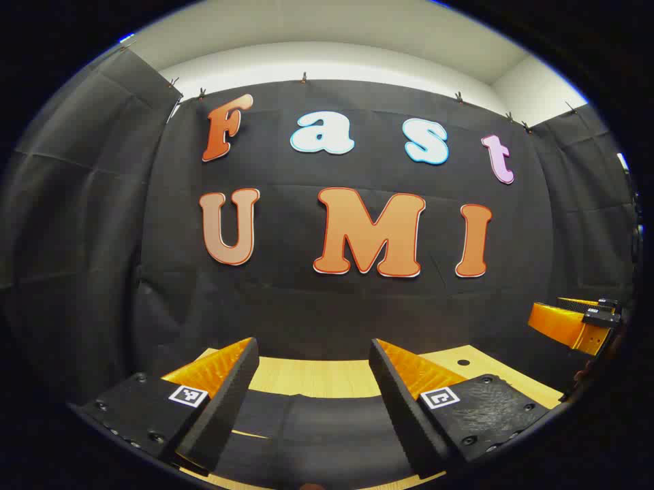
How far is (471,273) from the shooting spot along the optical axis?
0.694m

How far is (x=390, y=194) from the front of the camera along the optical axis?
792mm

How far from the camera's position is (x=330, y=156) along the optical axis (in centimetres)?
80.1

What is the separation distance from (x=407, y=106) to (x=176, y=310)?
1.530m

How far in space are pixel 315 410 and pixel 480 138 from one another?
52.61 inches

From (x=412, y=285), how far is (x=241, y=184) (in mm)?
787

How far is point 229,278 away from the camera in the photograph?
2.475 ft

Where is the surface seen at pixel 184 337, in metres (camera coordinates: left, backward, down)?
(0.617, -0.725, 0.459)

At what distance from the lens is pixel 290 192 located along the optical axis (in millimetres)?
783

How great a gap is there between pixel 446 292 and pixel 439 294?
0.030m

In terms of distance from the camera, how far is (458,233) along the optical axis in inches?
28.15

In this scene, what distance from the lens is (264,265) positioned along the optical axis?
30.09 inches

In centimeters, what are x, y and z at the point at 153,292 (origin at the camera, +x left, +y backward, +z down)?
(77.0, -72.3, 24.1)

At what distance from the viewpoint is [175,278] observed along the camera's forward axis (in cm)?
74.7

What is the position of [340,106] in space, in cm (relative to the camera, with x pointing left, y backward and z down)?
(-7.4, -81.4, -72.5)

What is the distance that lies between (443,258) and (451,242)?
7.4 centimetres

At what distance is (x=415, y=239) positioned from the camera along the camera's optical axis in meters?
0.755

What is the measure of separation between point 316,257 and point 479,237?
2.101ft
